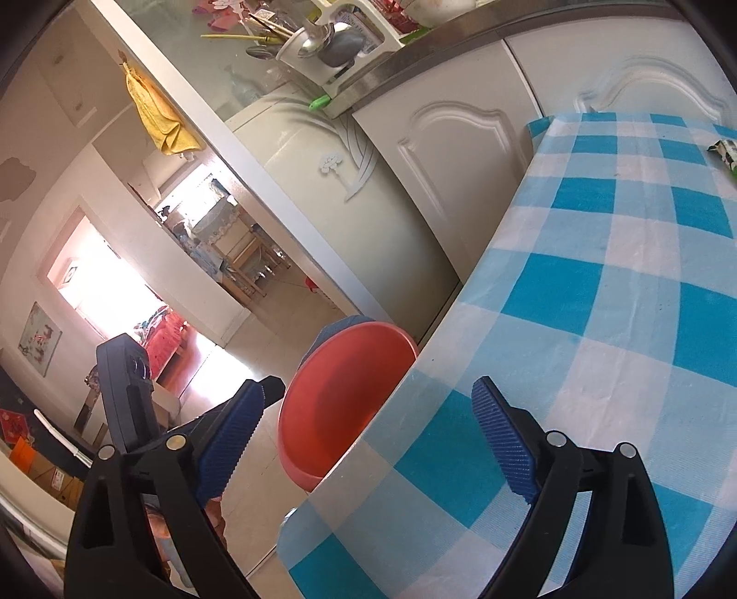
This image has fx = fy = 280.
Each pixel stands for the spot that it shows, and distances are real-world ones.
The vector from the point at 488,258 to the point at 268,430 has a length of 1313 mm.
Between the point at 510,400 and the fridge at 350,194, the nearer to the camera turns out to be the point at 510,400.
distance from the bucket at 341,392 to the fridge at 350,194 is roughly 498 mm
The distance from the camera to the bucket at 341,392 is 436 mm.
Of the point at 184,306 and the point at 178,169, nearest the camera position is the point at 184,306.
Along the camera's viewing axis, the point at 280,169 is 582 mm out.
The picture puts the point at 268,430 at a depth of 1195 mm.
Straight-line distance, the point at 280,169 to the point at 510,400: 646 mm.
